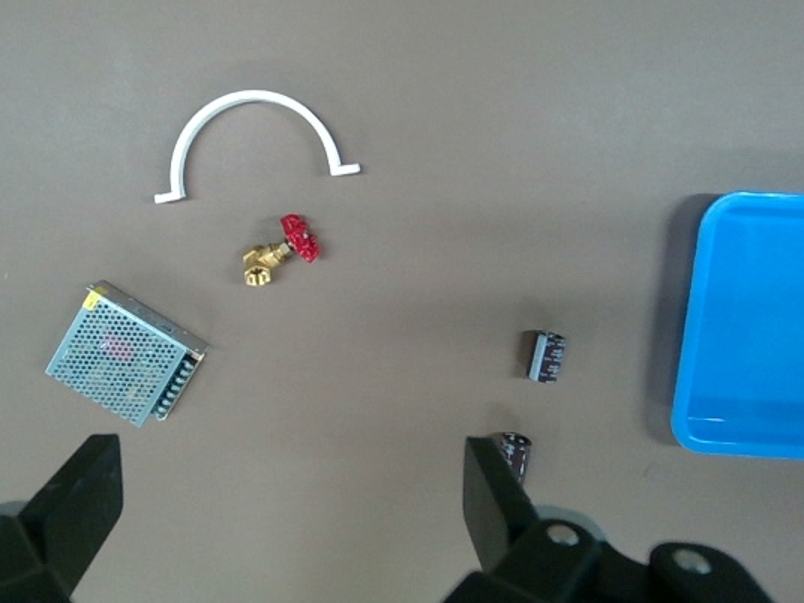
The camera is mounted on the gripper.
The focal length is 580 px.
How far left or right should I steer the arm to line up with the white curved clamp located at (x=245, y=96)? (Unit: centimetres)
left 7.0 cm
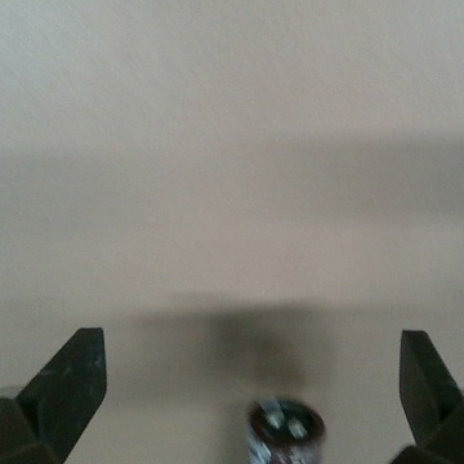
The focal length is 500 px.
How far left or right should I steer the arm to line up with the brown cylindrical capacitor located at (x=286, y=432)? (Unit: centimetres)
right 1.1 cm
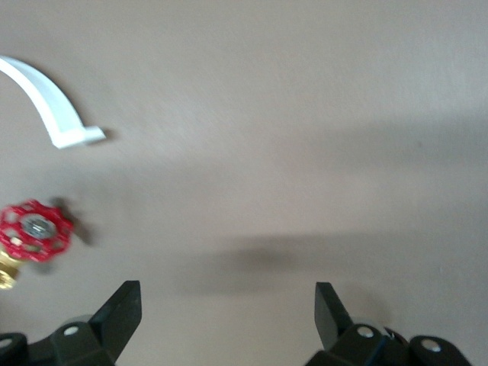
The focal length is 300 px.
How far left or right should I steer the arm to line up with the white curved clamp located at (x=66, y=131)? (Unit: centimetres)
left 12.2 cm
